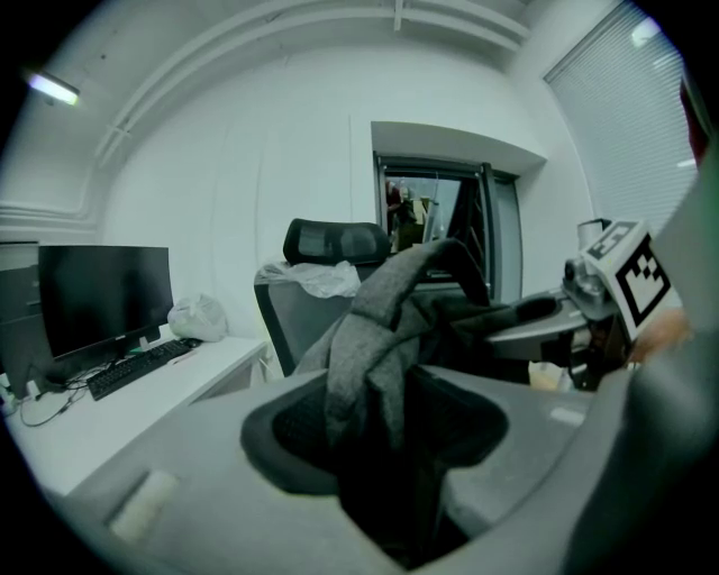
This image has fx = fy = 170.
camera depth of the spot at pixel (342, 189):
0.767 metres.
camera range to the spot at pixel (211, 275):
0.816 metres.
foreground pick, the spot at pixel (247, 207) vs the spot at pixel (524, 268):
The spot at pixel (247, 207).
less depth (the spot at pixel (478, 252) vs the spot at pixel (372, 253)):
The spot at pixel (372, 253).
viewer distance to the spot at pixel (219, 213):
0.783 metres.
